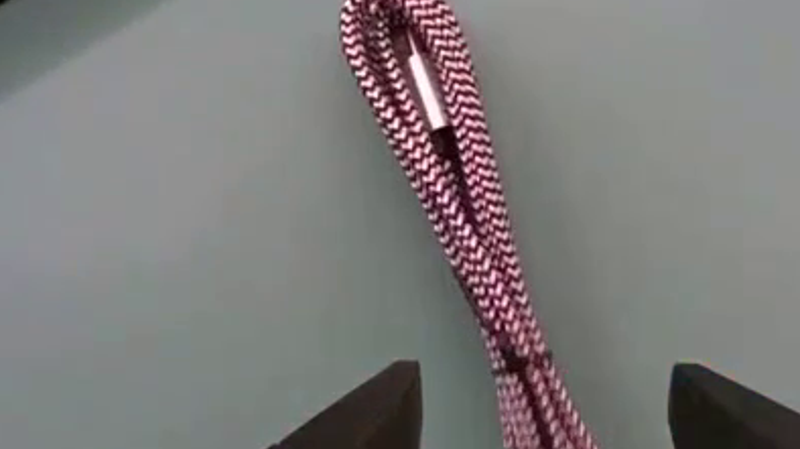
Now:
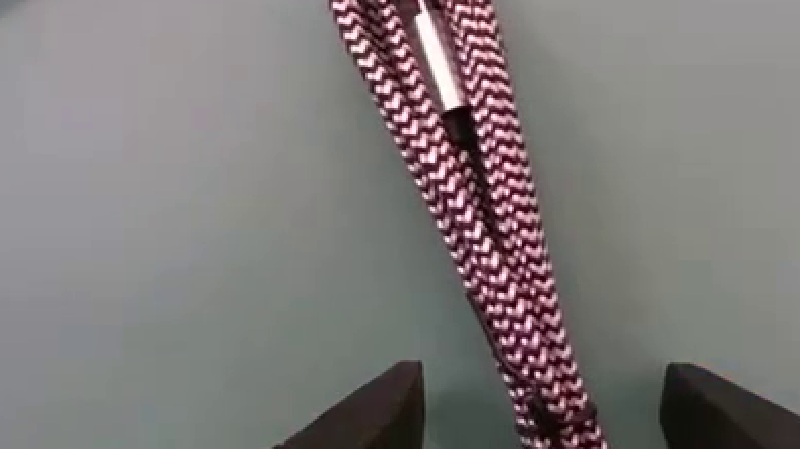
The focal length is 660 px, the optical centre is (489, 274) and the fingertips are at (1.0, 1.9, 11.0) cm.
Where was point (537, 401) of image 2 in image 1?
[506, 347]
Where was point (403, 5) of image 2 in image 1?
[398, 48]
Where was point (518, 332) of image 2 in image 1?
[492, 295]
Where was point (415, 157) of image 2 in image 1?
[411, 165]
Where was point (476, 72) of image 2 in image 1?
[456, 100]
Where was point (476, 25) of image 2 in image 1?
[455, 65]
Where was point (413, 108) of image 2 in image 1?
[409, 128]
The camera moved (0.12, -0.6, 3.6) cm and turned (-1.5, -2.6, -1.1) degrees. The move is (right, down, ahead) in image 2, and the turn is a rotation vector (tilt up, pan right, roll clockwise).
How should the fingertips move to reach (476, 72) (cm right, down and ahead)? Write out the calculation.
In image 1: (456, 100)
Lens distortion: small, but there's too little parallax to triangulate reliably
Estimated depth ~ 11.1 cm
Right of the camera = (x - centre x) * depth / focal length = (476 - 489) * 11.1 / 660 = -0.2 cm
Down from the camera = (y - centre y) * depth / focal length = (72 - 274) * 11.1 / 660 = -3.4 cm
Offset = (right, down, depth) - fingertips = (-0.2, -3.4, 11.1) - (1.0, 1.9, 11.0) = (-1.2, -5.3, 0.1) cm
Is that point where the fingertips would close? no
